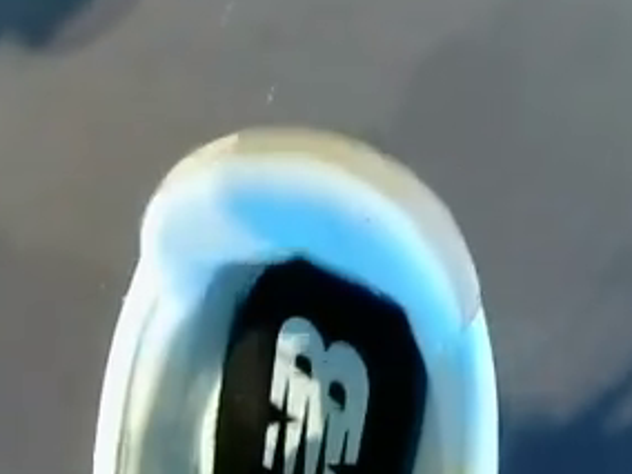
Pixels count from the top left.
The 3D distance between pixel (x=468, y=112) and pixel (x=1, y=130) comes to twenty-two centimetres.
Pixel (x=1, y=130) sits twenty centimetres from the camera.
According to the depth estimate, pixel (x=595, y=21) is twenty centimetres from the camera.
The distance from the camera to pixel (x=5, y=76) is twenty-one centimetres.
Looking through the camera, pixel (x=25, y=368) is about seventeen centimetres away.
